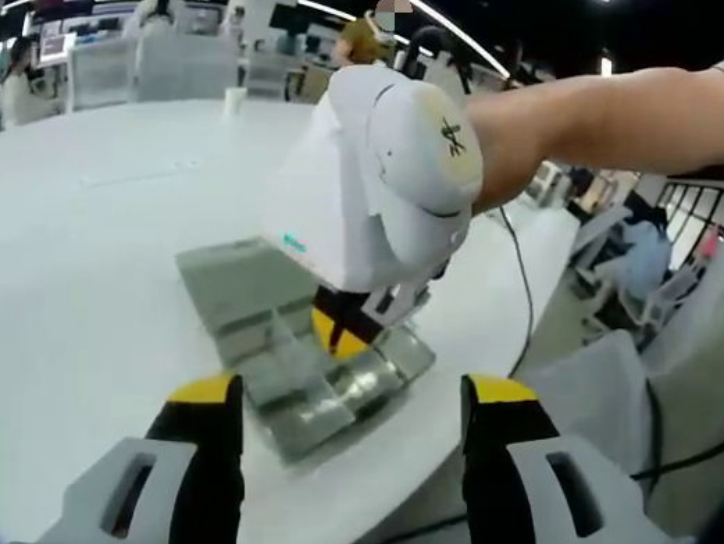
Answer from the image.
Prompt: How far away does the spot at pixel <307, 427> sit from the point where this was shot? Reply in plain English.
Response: It's roughly 8.8 inches from the lens.

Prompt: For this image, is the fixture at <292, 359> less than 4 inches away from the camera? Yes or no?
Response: no

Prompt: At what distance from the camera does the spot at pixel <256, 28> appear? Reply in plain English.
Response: Maybe 104.7 inches.

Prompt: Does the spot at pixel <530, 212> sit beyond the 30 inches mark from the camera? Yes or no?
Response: yes

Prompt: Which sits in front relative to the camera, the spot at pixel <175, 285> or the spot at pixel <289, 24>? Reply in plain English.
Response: Looks like the spot at pixel <175, 285>.

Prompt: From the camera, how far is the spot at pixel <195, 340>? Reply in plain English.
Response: Maybe 9.5 inches.

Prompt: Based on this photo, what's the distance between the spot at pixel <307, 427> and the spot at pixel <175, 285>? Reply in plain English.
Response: Roughly 7.9 inches in a straight line.

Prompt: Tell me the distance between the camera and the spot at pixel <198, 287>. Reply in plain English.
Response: Its depth is about 10.2 inches.

